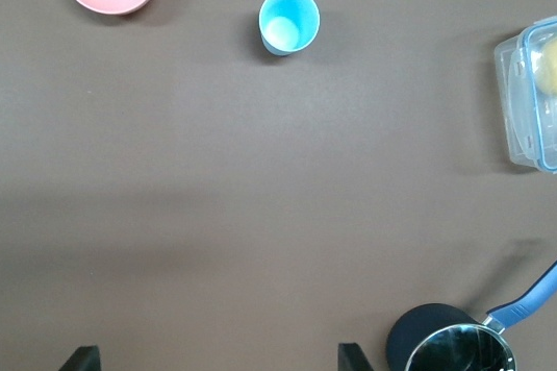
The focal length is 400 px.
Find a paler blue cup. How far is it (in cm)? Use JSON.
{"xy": [288, 13], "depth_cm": 56.5}
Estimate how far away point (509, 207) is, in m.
0.639
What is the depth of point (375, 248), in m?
0.642
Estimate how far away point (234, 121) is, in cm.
60.3
